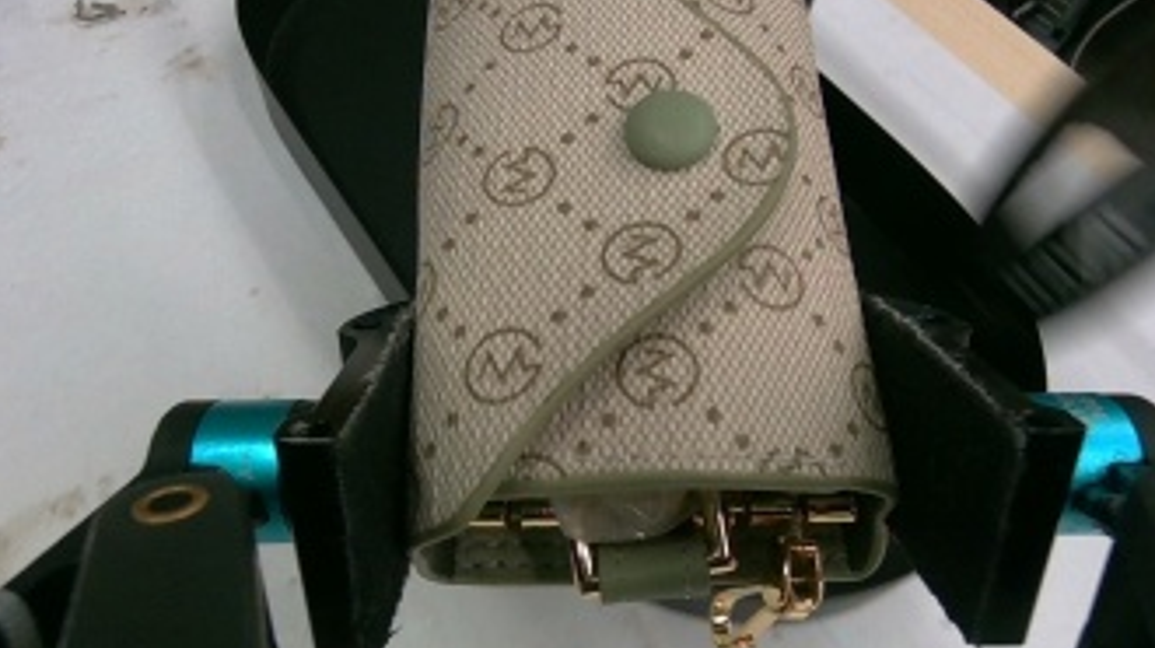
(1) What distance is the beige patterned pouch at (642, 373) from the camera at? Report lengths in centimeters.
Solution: around 8.8 cm
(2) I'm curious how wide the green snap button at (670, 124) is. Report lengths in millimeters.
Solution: around 11 mm
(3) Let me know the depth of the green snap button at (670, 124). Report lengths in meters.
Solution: around 0.093 m
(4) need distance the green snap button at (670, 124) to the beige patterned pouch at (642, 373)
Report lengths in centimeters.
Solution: around 3.1 cm
